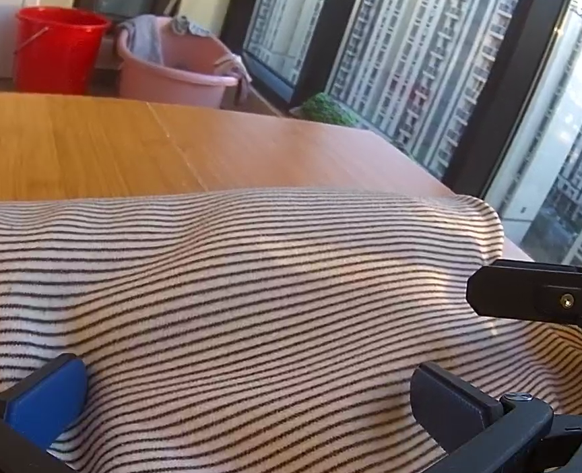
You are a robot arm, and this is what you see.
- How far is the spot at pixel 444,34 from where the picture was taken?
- 111.2 cm.
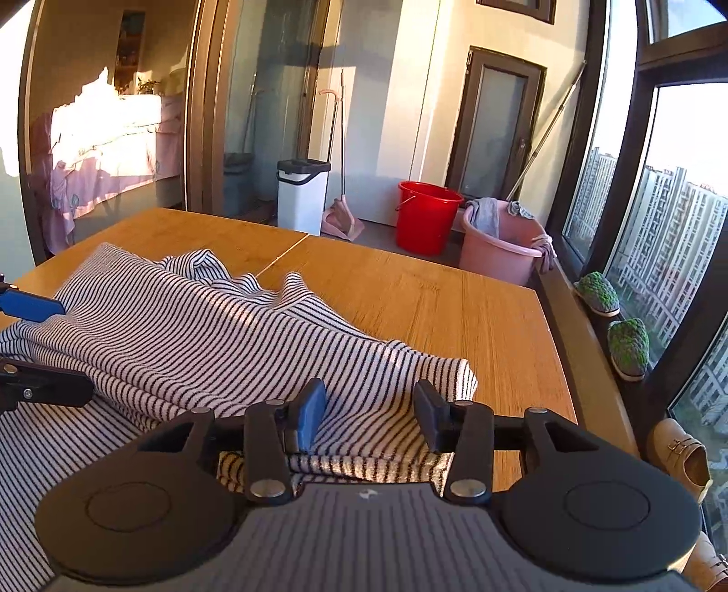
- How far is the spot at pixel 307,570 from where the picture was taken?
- 4.0 cm.
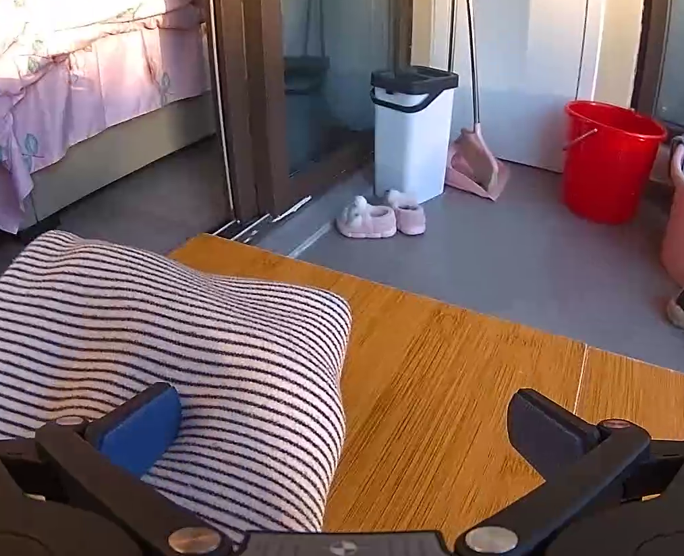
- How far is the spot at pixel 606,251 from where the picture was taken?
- 128.3 cm.
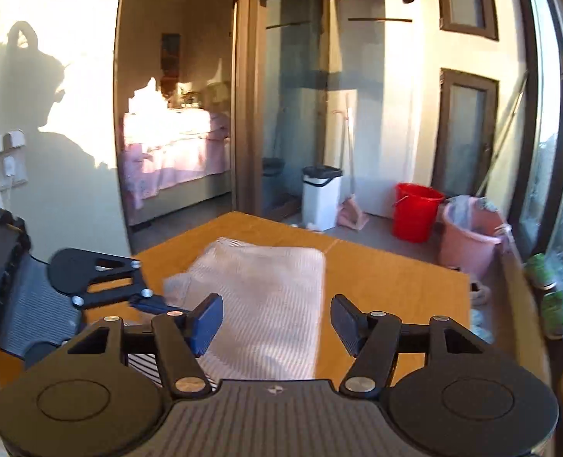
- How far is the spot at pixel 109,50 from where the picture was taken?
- 64.5 cm.
